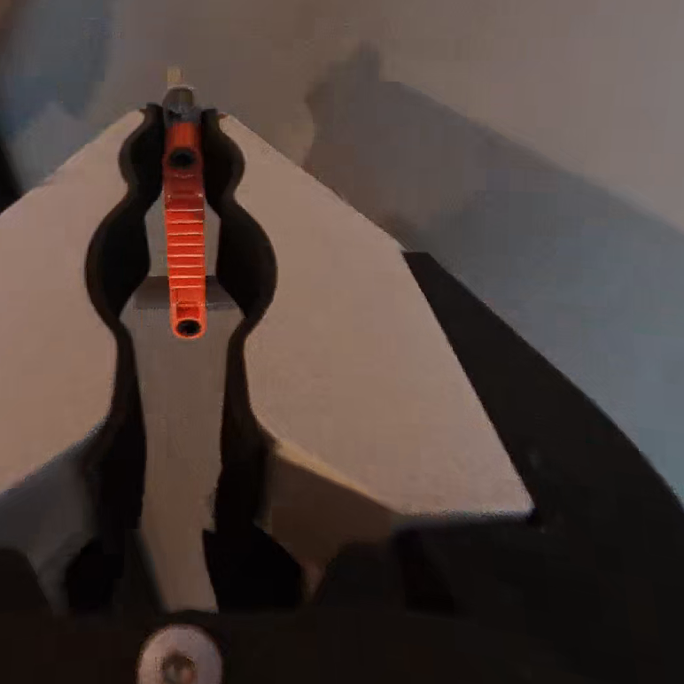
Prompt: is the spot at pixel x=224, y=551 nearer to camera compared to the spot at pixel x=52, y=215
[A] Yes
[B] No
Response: [B]

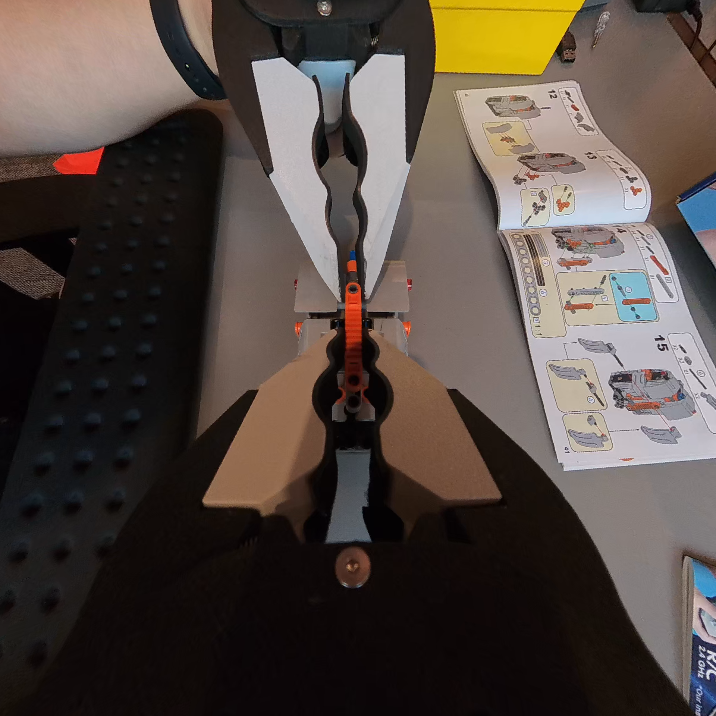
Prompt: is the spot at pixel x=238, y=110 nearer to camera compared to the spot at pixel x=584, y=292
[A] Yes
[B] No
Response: [A]

